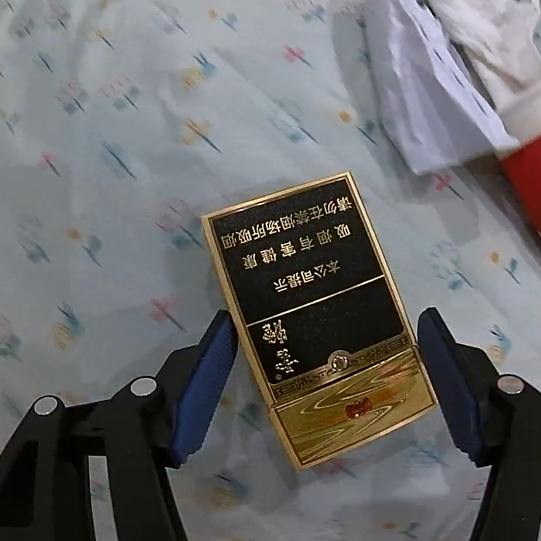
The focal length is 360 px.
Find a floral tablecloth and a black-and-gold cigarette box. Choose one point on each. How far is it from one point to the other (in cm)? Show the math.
Floral tablecloth: at (89, 103), depth ≈ 14.8 cm
Black-and-gold cigarette box: at (309, 308), depth ≈ 11.4 cm
Offset in the image plane ≈ 14.4 cm
Depth offset = 14.8 - 11.4 = 3.4 cm
Total distance = √(offset in the image plane² + depth offset²) = √(14.4² + 3.4²) = 14.8 cm
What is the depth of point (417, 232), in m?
0.16
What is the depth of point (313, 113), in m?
0.16
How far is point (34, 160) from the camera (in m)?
0.14
